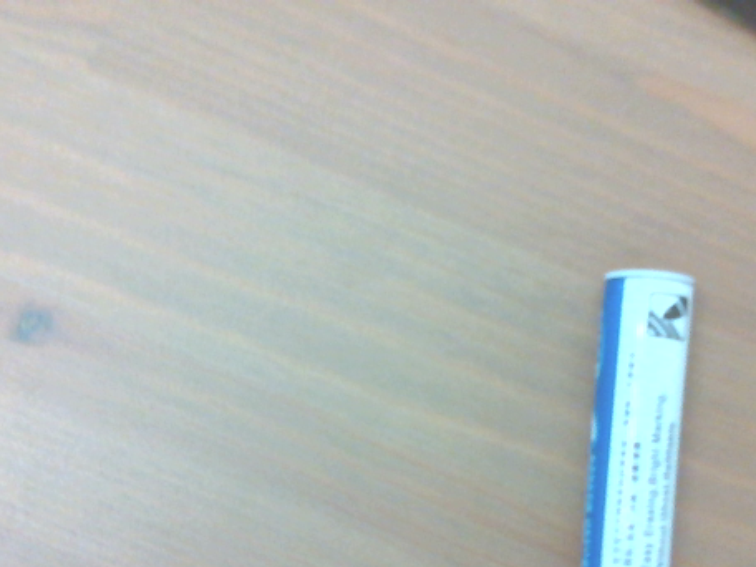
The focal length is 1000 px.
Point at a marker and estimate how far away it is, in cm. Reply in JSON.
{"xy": [645, 332], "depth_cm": 18.3}
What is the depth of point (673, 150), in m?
0.195
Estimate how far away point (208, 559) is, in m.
0.191
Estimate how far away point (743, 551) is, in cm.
19.2
